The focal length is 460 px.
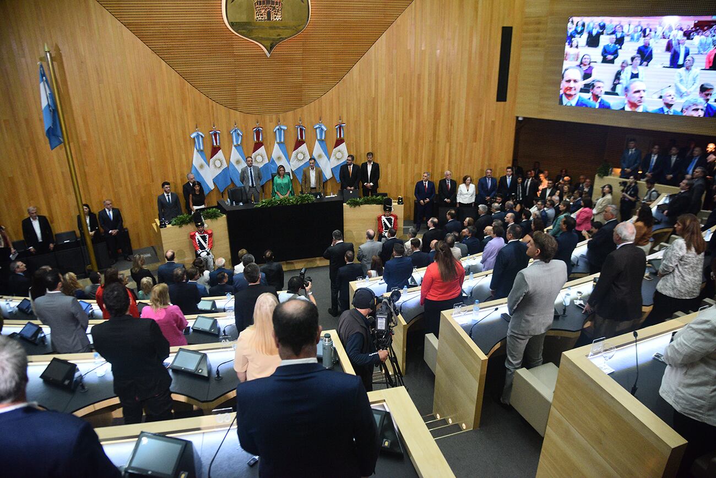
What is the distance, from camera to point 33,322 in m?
4.60

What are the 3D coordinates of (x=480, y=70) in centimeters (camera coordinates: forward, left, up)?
(1069, -287, 394)

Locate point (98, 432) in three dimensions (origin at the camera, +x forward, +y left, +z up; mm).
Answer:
(2324, 1322, -985)

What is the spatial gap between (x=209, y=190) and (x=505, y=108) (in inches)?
284

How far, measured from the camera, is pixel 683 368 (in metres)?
2.51

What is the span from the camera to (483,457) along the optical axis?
154 inches

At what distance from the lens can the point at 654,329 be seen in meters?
3.46

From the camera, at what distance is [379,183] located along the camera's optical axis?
11.0 m

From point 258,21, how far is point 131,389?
825 centimetres

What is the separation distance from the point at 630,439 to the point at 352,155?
882cm

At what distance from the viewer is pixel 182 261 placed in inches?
320

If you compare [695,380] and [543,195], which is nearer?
[695,380]

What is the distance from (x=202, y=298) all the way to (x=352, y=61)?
6.89 metres

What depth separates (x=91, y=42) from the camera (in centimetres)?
834

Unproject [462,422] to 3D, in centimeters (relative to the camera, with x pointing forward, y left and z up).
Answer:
(425, -98, -170)

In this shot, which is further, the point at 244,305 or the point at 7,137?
the point at 7,137

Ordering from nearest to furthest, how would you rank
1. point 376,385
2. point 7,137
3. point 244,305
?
point 244,305, point 376,385, point 7,137

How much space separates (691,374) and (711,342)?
0.25 m

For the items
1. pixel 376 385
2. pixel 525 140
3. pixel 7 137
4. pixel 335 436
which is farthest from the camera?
pixel 525 140

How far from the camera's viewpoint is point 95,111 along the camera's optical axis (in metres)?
8.62

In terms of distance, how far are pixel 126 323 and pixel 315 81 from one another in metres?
8.30

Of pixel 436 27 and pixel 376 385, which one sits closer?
pixel 376 385

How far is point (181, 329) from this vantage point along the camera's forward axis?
399cm
